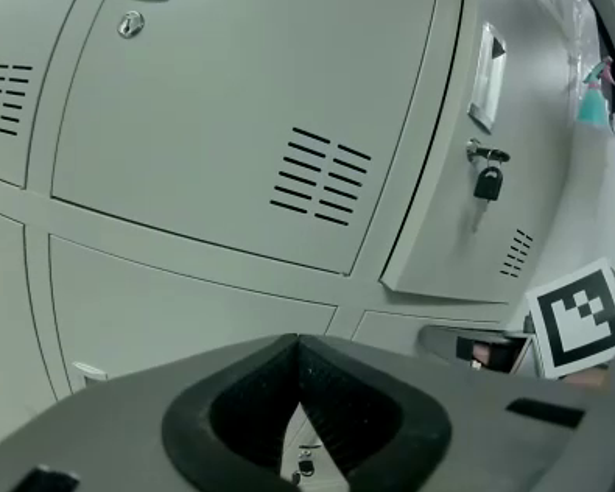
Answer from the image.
What's the camera's distance to pixel (x=167, y=382)?
a) 31 millimeters b) 135 millimeters c) 65 millimeters
c)

How far is the open locker door @ (x=486, y=119) away from pixel (x=167, y=382)?
a) 155 millimeters b) 280 millimeters c) 504 millimeters
b)

Tell me the distance from the camera to pixel (x=285, y=42).
a) 127 millimeters b) 186 millimeters
a)

From where this photo was taken, how far away is pixel (x=105, y=285)?
a) 158 millimeters b) 93 millimeters
a)

